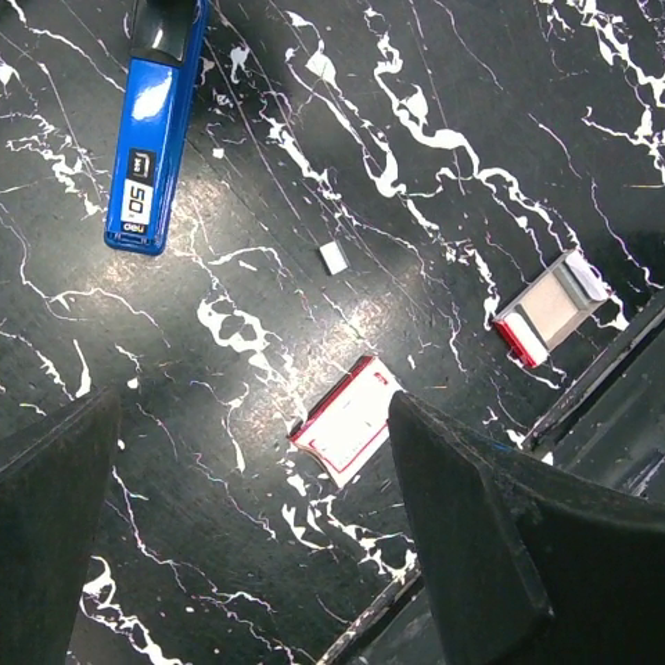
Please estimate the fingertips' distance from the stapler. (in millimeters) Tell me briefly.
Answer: approx 188 mm
